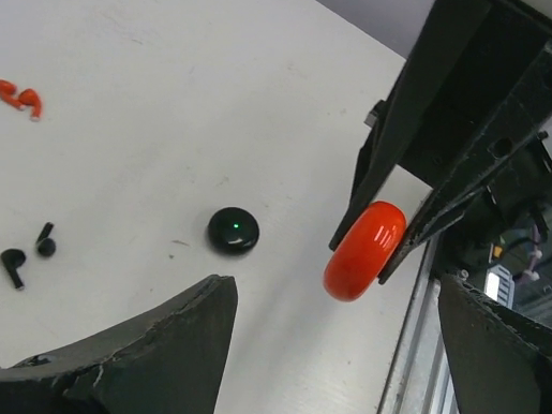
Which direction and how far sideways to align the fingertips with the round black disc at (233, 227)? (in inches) 3.8 inches to the left
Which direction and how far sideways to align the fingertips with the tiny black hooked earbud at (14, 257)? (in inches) 9.8 inches to the left
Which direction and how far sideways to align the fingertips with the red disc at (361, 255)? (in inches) 0.4 inches to the right
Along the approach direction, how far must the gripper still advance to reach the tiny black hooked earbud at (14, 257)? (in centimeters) 10.5 centimeters
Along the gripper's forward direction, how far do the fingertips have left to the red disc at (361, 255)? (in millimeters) 22 millimeters
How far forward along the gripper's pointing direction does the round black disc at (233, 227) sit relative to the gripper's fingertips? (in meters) 0.173 meters
